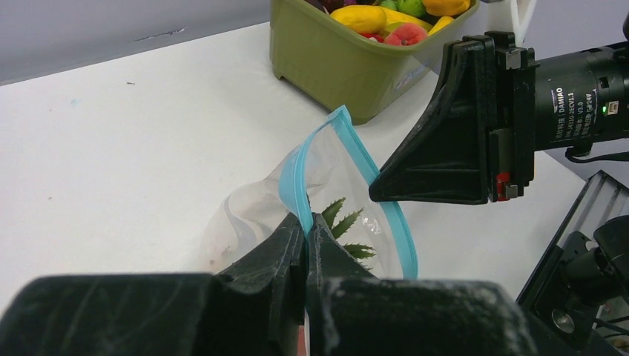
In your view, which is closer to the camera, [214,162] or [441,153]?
[441,153]

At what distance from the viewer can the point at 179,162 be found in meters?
0.450

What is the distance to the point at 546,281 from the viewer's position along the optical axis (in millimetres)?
450

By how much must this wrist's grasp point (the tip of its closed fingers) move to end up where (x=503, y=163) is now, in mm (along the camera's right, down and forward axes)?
(117, -28, 46)

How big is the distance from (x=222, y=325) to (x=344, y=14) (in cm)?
64.9

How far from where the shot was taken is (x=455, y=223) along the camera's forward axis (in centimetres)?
48.9

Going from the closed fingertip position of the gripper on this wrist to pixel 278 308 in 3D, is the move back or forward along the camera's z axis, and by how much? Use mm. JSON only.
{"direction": "back", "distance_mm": 86}

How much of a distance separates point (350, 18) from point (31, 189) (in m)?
0.554

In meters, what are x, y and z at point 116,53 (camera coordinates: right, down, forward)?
(-0.355, -0.226, 0.559)

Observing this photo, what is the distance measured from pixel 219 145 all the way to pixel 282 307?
446mm

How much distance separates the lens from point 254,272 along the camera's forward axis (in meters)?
0.080

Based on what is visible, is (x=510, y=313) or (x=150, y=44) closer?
(x=510, y=313)

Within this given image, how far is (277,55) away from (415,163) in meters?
0.415

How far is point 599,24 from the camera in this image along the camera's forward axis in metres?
0.571

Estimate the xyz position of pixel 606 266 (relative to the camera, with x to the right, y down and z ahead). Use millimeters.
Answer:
(371, 109, 411)

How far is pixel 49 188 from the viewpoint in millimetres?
388

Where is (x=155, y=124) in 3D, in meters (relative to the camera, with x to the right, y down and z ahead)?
(-0.245, -0.085, 0.479)

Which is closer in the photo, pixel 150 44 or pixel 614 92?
pixel 614 92

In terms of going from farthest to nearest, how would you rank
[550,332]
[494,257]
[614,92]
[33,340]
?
[494,257], [550,332], [614,92], [33,340]

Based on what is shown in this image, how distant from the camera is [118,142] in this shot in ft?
1.471

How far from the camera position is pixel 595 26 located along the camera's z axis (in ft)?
1.892

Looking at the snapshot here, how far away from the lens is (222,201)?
0.428 meters

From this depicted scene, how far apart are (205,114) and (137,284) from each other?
520 millimetres

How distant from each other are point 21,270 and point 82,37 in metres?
0.399

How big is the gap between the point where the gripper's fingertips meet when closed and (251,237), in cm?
26.7

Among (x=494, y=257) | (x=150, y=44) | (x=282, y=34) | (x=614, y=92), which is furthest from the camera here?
(x=150, y=44)

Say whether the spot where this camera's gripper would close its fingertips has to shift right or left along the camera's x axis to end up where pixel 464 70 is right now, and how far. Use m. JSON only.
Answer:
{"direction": "right", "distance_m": 0.088}
